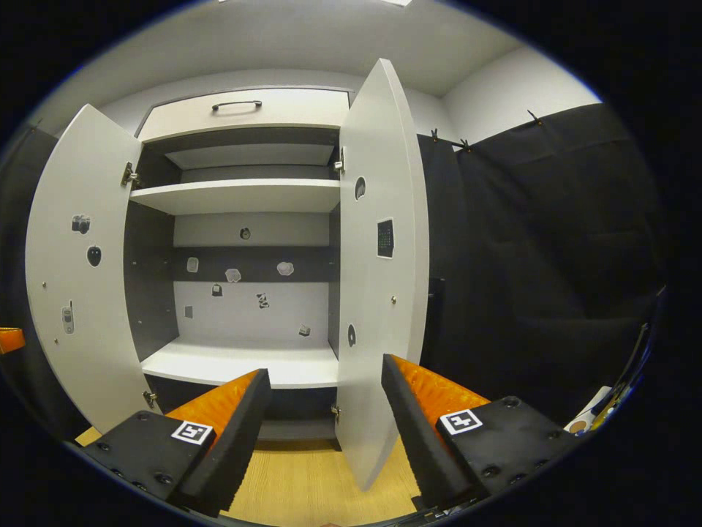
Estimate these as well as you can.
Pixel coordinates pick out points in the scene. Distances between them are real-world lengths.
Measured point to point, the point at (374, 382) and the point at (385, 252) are 18cm apart.
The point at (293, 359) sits 57cm from the camera.
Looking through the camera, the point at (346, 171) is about 39cm away.
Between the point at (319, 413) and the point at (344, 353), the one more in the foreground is the point at (344, 353).
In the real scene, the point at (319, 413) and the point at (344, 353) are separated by 35cm, point to point.
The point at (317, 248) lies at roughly 74cm from the camera.
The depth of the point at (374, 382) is 26cm.
